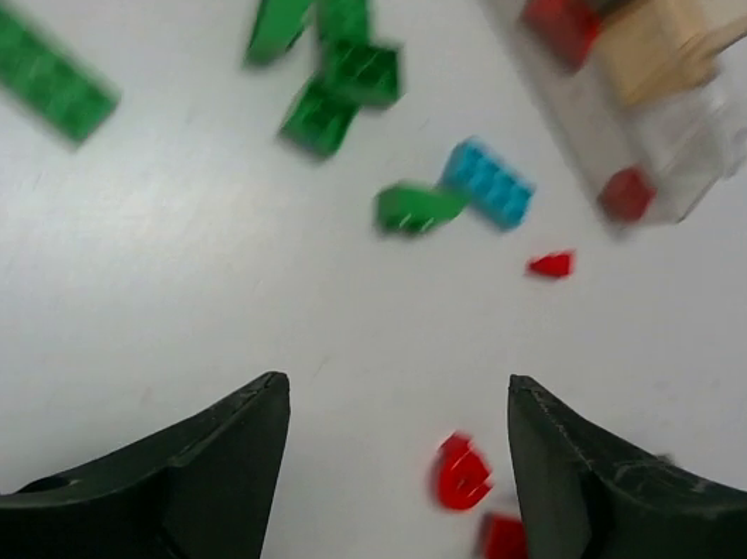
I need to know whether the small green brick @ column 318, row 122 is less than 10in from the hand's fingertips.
Yes

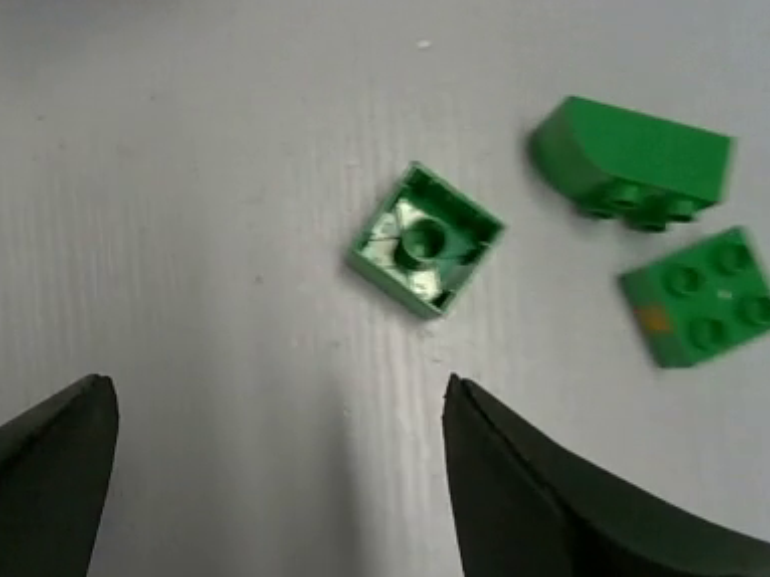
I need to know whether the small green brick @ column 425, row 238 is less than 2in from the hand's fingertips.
No

